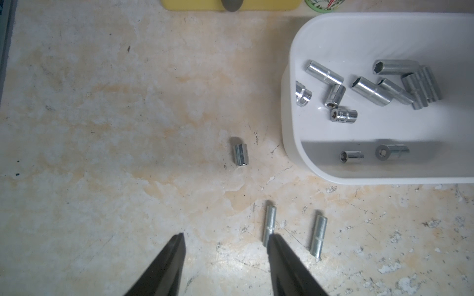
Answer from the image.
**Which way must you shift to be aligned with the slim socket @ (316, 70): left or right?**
right

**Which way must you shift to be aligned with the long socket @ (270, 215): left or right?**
right

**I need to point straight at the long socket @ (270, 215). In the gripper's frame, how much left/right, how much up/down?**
5 centimeters right / 7 centimeters down

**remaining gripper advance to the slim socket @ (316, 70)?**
18 centimeters

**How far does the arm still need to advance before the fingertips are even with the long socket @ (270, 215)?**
9 centimeters

